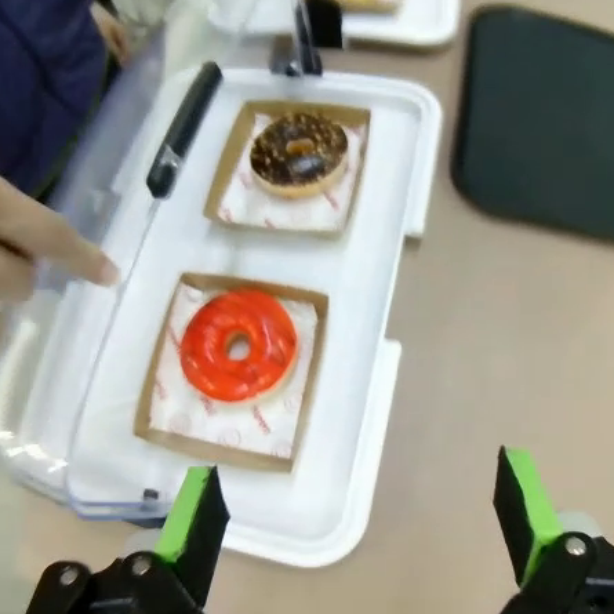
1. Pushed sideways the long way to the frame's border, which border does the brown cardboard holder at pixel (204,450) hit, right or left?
right
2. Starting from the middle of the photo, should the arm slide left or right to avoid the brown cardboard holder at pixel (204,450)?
right
